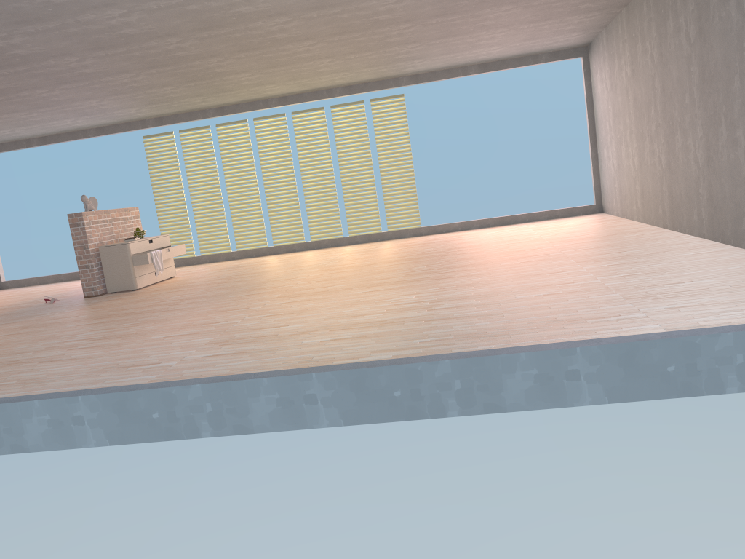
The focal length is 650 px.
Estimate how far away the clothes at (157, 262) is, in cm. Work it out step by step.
Edges: (154, 250), (161, 273)
Actual size ≈ 31.8 cm
Size in the image = √((161 − 154)² + (273 − 250)²) = 24 px
Distance = focal length × actual size ÷ size in the image = 650 × 31.8 ÷ 24 = 861.2 cm
